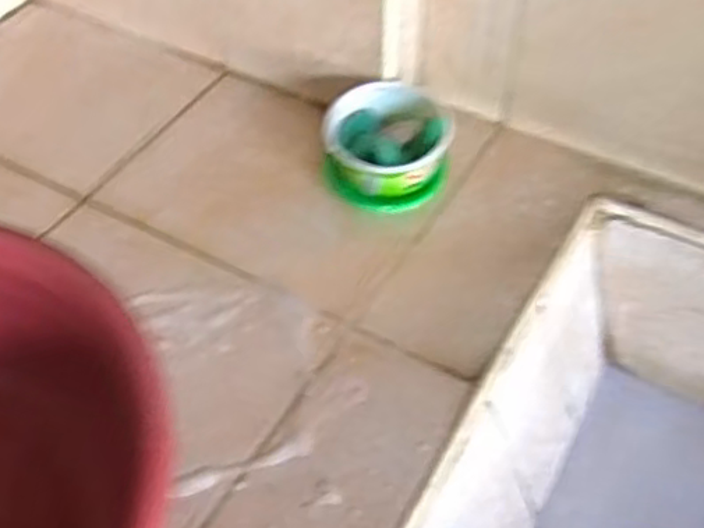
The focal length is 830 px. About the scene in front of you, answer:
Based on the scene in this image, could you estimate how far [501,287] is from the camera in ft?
2.379

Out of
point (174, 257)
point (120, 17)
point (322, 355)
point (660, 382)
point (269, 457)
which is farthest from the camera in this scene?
point (120, 17)

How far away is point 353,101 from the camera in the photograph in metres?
0.811

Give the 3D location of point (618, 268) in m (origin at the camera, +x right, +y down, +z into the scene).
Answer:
(0.260, 0.004, 0.818)

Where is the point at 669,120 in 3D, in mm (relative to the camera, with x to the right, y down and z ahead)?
(290, -131, 769)

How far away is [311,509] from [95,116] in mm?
532

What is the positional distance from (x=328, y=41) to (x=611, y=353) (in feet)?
1.431

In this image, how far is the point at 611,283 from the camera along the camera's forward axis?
82.8cm

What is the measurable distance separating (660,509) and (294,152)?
1.603 ft

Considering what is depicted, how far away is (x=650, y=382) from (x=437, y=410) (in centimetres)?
33.2

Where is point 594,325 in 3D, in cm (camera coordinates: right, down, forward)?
(24.5, 6.2, 84.2)

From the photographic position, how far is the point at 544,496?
0.760 meters

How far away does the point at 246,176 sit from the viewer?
2.683 ft

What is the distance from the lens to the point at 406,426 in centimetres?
62.4

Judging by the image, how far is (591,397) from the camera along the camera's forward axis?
2.755 ft

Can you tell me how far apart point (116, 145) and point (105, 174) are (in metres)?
0.047

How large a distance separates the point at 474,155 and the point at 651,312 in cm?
23.5

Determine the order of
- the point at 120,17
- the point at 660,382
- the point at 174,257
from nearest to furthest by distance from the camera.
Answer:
the point at 174,257, the point at 660,382, the point at 120,17

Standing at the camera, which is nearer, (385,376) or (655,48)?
(385,376)

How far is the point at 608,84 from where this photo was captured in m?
0.777

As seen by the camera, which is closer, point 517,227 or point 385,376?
point 385,376

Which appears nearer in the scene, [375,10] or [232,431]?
[232,431]

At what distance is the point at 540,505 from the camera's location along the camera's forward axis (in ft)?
2.474
